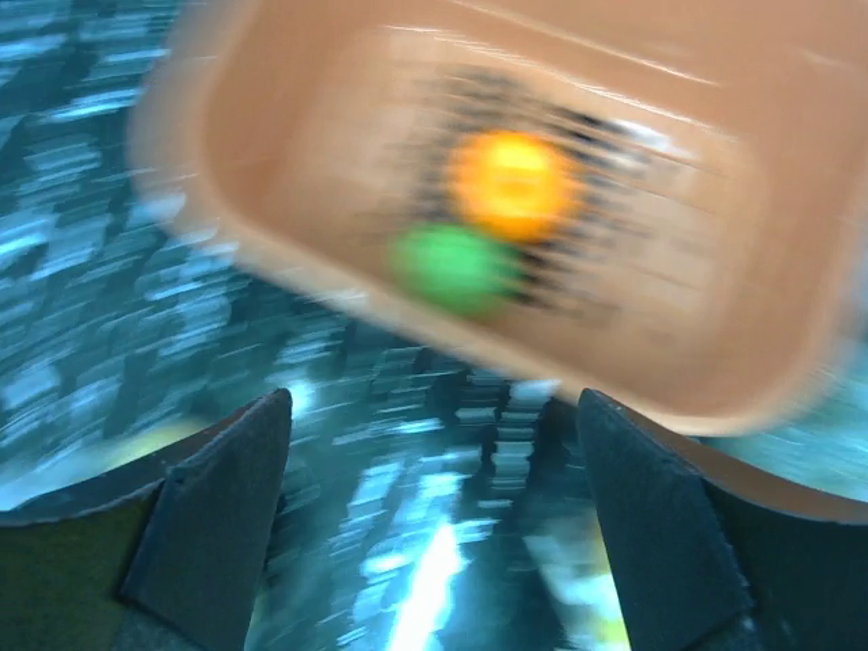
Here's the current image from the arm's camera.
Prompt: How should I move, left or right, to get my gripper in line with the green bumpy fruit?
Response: Right.

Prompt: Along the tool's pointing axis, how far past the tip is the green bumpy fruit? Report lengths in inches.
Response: 7.0 inches.

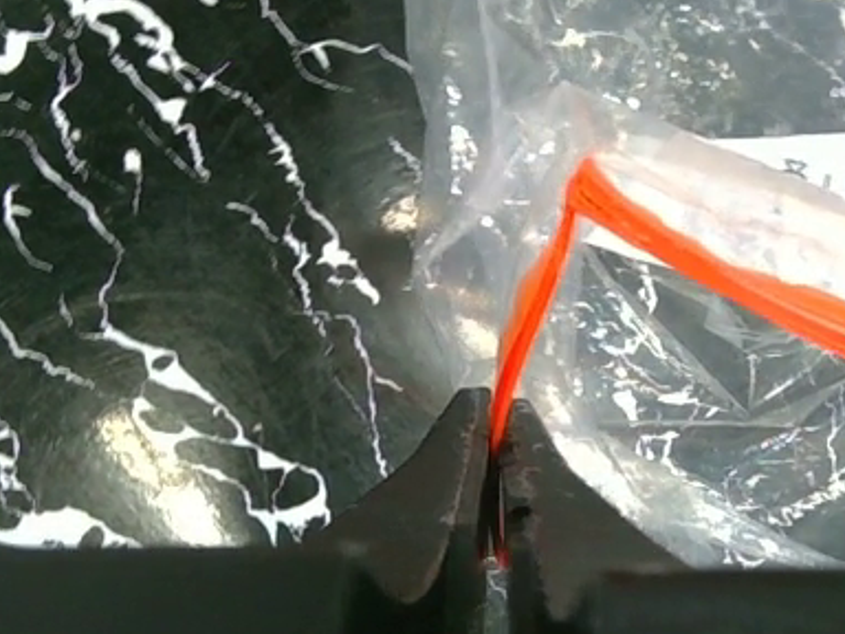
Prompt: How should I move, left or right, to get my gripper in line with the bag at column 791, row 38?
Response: Right.

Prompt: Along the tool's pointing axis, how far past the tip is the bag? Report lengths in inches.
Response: 8.5 inches.

